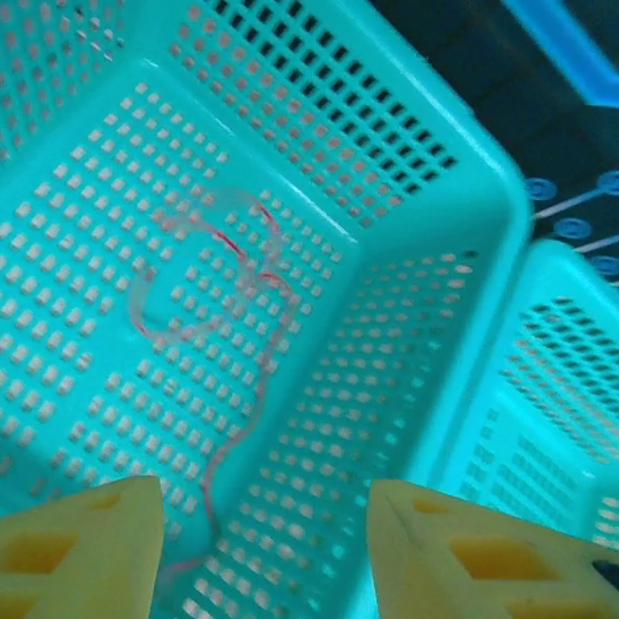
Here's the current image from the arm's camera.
<question>Give the lateral move that would center the gripper on the teal basket near (569, 451). Report lengths in cm. A rough figure will do.</question>
<answer>24 right</answer>
<question>Is the teal basket near (569, 451) still farther away than 54 cm along the line the tool tip is pointing?</question>
<answer>no</answer>
